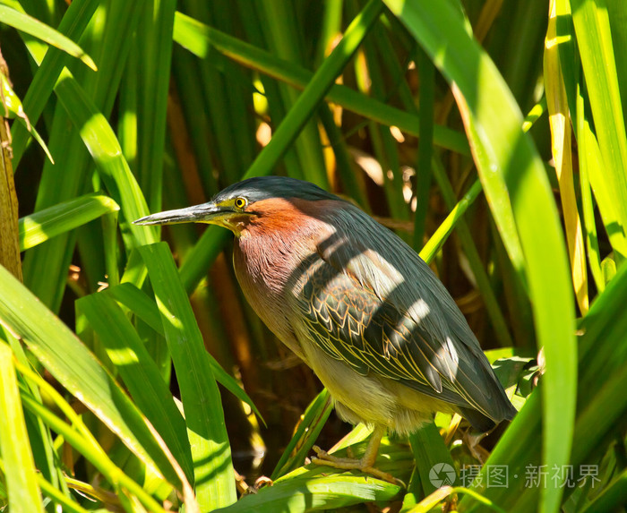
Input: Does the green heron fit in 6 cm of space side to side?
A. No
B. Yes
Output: A
